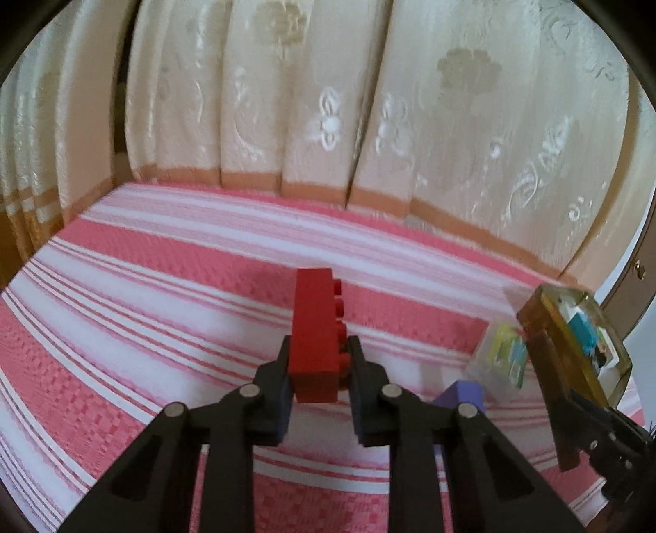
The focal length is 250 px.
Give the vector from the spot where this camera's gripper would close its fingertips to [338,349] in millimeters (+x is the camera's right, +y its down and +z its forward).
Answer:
(7, -8, -35)

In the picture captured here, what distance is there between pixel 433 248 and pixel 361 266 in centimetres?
14.1

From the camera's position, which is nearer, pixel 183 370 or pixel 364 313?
pixel 183 370

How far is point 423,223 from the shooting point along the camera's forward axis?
0.374 m

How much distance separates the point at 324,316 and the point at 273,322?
3.23 inches

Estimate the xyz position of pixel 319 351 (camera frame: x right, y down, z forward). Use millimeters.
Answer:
(0, 28, 95)

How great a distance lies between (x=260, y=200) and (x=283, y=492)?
0.329 meters

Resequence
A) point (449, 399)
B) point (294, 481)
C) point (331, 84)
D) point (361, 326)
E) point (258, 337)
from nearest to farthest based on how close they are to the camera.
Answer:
point (294, 481), point (449, 399), point (258, 337), point (361, 326), point (331, 84)

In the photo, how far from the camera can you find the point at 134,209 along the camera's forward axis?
0.262 metres

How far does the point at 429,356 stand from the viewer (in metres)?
0.183

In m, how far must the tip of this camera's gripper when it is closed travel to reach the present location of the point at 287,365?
0.039

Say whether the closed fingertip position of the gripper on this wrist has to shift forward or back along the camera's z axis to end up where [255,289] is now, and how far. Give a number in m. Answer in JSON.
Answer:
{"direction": "forward", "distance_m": 0.072}

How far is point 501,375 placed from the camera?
0.471ft

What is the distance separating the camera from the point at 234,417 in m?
0.065

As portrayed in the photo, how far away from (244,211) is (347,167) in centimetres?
14.7

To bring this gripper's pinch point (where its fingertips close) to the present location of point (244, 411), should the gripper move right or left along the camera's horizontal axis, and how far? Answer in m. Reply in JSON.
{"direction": "left", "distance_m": 0.024}

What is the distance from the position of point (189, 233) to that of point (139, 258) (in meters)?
0.064

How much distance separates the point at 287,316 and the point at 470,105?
1.158 feet

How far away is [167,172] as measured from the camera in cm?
32.4

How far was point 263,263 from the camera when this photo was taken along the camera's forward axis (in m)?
0.229

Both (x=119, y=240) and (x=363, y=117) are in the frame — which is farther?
(x=363, y=117)

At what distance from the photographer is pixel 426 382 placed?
16.2cm

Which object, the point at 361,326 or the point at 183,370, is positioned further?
the point at 361,326

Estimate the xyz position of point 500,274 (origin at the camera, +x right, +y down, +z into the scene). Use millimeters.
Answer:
(283, -9, 322)

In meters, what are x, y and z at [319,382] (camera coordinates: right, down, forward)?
(-0.001, 0.040, 0.093)

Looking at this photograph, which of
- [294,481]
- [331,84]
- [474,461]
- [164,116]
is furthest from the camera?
[164,116]

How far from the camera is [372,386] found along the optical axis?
3.25 inches
